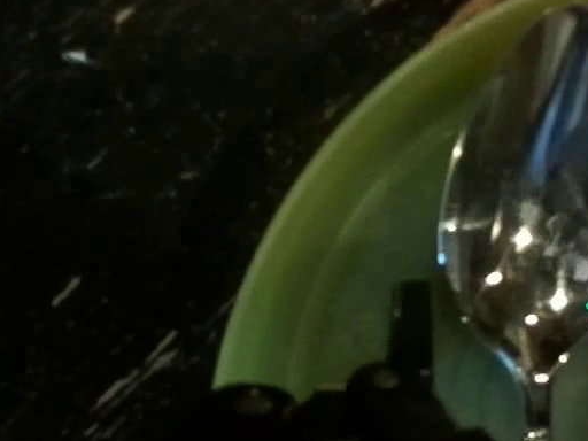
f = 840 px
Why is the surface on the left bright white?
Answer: It isn't; it's dark, with light streaks.
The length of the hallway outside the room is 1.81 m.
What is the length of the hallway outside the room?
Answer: The hallway outside the room is 1.81 m long.
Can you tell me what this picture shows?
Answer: A shiny metal spoon is over a green, round-edged dish on a dark surface with light streaks, with dark gripper parts at the bottom edge.
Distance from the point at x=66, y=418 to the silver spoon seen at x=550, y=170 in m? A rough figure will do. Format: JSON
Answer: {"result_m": 0.10}
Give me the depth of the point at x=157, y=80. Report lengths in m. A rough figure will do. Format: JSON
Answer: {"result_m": 0.16}
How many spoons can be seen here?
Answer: There is one spoon.
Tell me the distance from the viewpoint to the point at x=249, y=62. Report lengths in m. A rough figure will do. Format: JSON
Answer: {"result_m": 0.16}
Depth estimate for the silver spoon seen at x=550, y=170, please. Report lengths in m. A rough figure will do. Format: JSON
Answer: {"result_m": 0.15}
